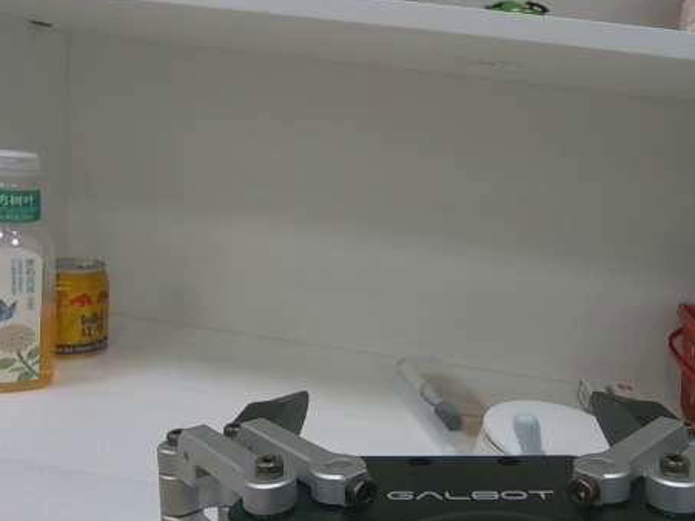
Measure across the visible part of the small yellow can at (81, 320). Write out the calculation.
True size ≈ 9.4 cm
Opposite edges: (81, 354), (83, 260)
Size in the image = √((83 - 81)² + (354 - 260)²) = 94 px
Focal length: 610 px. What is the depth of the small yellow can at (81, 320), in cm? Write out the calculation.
Distance = focal length × true size / size in the image = 610 × 9.4 / 94 = 61.0 cm
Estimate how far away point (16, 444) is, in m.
0.44
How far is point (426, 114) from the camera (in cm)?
66.0
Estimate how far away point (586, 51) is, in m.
0.42
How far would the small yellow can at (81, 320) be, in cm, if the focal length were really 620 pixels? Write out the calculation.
Distance = focal length × true size / size in the image = 620 × 9.4 / 94 = 62.0 cm
